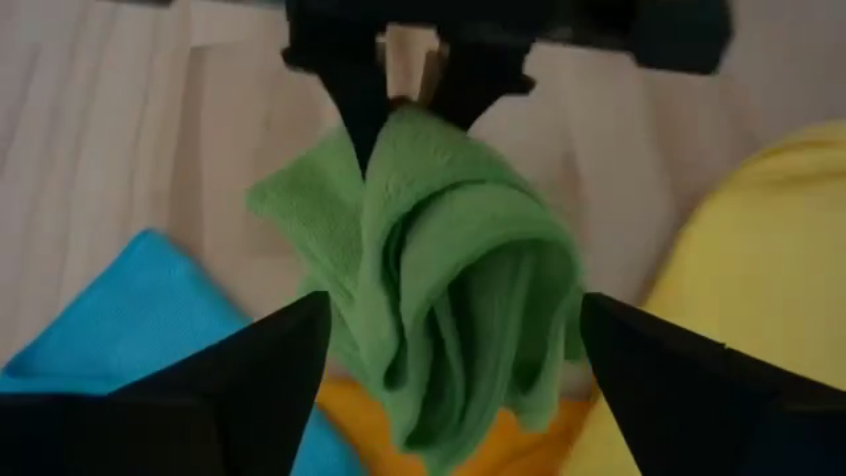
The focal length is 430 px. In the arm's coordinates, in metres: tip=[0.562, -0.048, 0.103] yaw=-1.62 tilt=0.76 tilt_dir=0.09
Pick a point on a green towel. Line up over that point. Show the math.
Green towel: pixel (451, 230)
Spot straight below the gripper: (475, 364)
Gap right in the picture ≈ -0.002 m
Gap up in the picture ≈ 0.015 m
Picture right, in the arm's axes = (cos(yaw), sin(yaw)) = (cos(-1.62), sin(-1.62)) = (-0.049, -0.999)
Picture up, in the arm's axes = (-sin(yaw), cos(yaw)) = (0.999, -0.049)
Move = gap right · picture right + gap up · picture up = -0.002 · (-0.049, -0.999) + 0.015 · (0.999, -0.049) = (0.015, 0.001) m
Target = tip + move = (0.562, -0.048) + (0.015, 0.001) = (0.577, -0.047) m
Length of the move = √(0.015² + 0.001²) = 0.015 m
Lined up to begin with (within 0.02 m)? 0.015 < 0.02, so yes
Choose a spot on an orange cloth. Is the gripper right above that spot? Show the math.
Orange cloth: pixel (516, 451)
Spot straight below the gripper: (475, 364)
Gap right in the picture ≈ 0.016 m
Gap up in the picture ≈ -0.036 m
Picture right, in the arm's axes = (cos(yaw), sin(yaw)) = (cos(-1.62), sin(-1.62)) = (-0.049, -0.999)
Picture up, in the arm's axes = (-sin(yaw), cos(yaw)) = (0.999, -0.049)
Move = gap right · picture right + gap up · picture up = 0.016 · (-0.049, -0.999) + (-0.036) · (0.999, -0.049) = (-0.037, -0.014) m
Target = tip + move = (0.562, -0.048) + (-0.037, -0.014) = (0.525, -0.062) m
Length of the move = √((-0.037)² + (-0.014)²) = 0.040 m
Lined up (within 0.02 m)? 0.040 ≥ 0.02, so no
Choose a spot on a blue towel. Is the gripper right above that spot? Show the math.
Blue towel: pixel (151, 312)
Spot straight below the gripper: (475, 364)
Gap right in the picture ≈ -0.167 m
Gap up in the picture ≈ 0.027 m
Picture right, in the arm's axes = (cos(yaw), sin(yaw)) = (cos(-1.62), sin(-1.62)) = (-0.049, -0.999)
Picture up, in the arm's axes = (-sin(yaw), cos(yaw)) = (0.999, -0.049)
Move = gap right · picture right + gap up · picture up = -0.167 · (-0.049, -0.999) + 0.027 · (0.999, -0.049) = (0.035, 0.166) m
Target = tip + move = (0.562, -0.048) + (0.035, 0.166) = (0.597, 0.118) m
Length of the move = √(0.035² + 0.166²) = 0.170 m
Lined up (within 0.02 m)? 0.170 ≥ 0.02, so no
